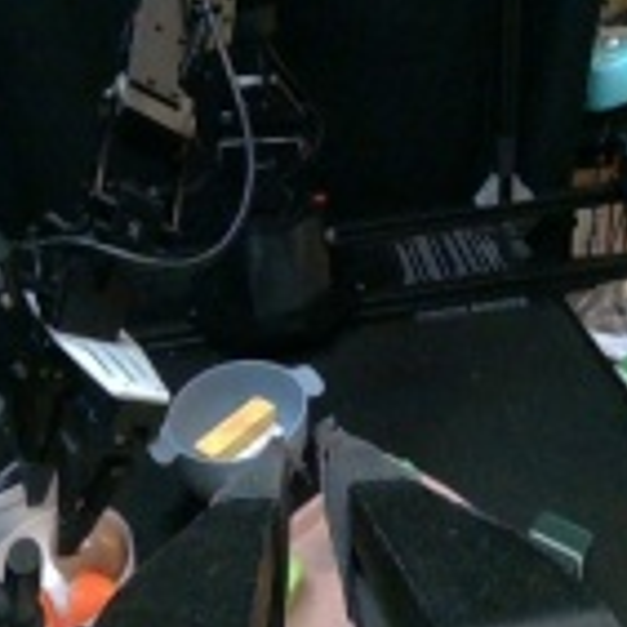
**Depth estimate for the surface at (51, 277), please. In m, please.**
Maybe 0.407 m.

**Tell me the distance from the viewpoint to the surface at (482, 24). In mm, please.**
963 mm from the camera.

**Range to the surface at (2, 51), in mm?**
I'd say 934 mm.

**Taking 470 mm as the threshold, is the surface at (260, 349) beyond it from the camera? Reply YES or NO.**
YES

